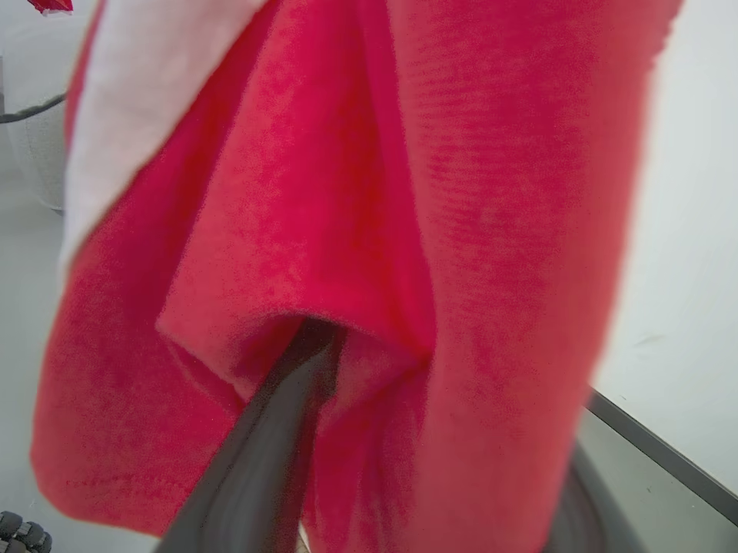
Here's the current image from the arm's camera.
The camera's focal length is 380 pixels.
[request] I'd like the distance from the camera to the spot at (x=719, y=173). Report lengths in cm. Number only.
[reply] 36.3
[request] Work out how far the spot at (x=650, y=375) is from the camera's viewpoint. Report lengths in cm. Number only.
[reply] 48.9
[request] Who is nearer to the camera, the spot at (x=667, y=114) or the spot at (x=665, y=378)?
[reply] spot at (x=667, y=114)
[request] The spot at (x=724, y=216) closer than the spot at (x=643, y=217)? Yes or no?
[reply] yes
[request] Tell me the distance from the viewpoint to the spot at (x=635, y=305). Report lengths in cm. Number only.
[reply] 47.9
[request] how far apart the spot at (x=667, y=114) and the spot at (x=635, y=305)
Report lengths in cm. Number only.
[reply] 23.3
